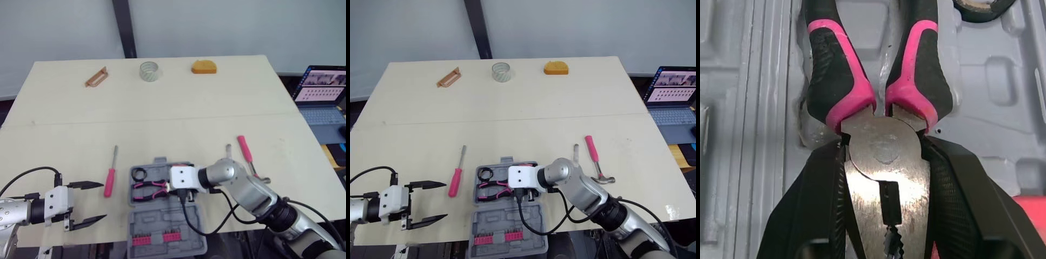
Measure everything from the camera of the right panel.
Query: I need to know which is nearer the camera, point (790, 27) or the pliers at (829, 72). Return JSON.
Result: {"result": "pliers at (829, 72)"}
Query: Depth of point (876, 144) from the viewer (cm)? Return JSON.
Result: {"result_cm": 8.6}
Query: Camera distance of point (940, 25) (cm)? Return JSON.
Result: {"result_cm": 14.1}
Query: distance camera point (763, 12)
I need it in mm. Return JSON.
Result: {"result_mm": 131}
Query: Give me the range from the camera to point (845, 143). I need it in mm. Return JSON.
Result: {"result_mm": 91}
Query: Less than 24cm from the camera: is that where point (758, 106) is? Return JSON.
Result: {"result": true}
